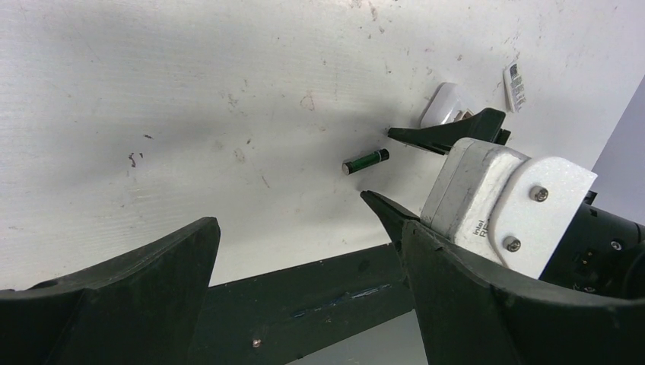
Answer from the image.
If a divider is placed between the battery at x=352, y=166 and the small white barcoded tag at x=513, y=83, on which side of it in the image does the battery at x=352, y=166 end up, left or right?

left

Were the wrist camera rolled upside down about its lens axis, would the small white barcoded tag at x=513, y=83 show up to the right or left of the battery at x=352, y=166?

left

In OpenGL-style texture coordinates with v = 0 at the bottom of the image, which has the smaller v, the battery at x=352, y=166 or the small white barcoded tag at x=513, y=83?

the battery

